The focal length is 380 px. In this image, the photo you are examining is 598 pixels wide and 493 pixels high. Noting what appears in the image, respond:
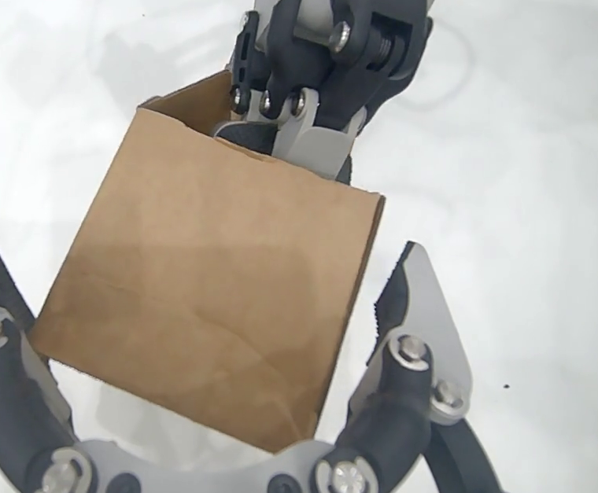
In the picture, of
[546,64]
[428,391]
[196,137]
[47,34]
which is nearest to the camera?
[428,391]

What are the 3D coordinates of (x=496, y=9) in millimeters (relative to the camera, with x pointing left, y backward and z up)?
(-127, -259, 152)

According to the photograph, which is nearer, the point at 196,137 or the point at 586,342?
the point at 196,137

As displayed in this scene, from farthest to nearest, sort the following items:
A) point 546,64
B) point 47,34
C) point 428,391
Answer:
point 546,64, point 47,34, point 428,391

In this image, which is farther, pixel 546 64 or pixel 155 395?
pixel 546 64

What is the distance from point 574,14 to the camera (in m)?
0.274

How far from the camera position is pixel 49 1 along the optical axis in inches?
7.47

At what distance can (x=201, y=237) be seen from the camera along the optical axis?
100 millimetres

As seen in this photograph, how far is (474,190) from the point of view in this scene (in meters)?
0.223

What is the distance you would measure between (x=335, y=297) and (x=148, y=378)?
0.173ft

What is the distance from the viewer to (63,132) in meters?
0.175

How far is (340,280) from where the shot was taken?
0.355ft

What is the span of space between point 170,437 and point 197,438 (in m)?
0.012

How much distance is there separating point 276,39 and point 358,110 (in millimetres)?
29

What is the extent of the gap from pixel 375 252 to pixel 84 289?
146 mm

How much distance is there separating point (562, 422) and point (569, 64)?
0.211 meters

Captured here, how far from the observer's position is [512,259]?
218 mm

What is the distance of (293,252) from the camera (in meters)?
0.106

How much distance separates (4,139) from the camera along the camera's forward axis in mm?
167

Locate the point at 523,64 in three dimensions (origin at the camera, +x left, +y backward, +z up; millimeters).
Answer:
(-137, -252, 112)

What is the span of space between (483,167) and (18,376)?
235 millimetres

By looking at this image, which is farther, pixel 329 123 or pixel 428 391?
pixel 329 123

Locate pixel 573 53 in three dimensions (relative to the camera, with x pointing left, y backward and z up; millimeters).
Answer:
(-174, -264, 123)
